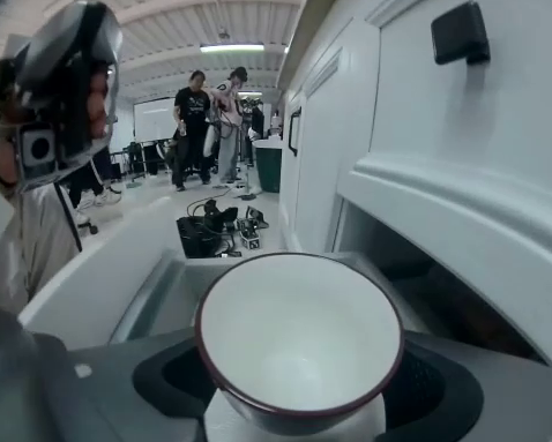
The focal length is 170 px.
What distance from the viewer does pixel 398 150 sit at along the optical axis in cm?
11.0

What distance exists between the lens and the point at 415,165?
0.301 feet

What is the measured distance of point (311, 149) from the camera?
0.34 metres

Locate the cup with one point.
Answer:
(300, 335)

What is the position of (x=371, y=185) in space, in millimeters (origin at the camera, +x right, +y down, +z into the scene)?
(79, -32, 134)

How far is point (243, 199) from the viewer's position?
1.82 metres

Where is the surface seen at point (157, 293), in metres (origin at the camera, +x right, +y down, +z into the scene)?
(-0.112, 0.063, 0.140)

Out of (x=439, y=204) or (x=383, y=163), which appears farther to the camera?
(x=383, y=163)

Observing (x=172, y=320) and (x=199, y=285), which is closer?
(x=172, y=320)

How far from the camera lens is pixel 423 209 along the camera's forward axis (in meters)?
0.08

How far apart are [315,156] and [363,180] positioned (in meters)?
0.18

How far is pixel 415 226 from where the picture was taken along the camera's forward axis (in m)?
0.08

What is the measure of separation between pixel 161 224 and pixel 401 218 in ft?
0.74

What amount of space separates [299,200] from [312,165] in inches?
4.80

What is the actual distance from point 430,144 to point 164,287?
24.5 centimetres

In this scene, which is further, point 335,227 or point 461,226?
point 335,227

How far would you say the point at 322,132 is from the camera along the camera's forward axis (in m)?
0.27

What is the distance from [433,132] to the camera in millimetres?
77
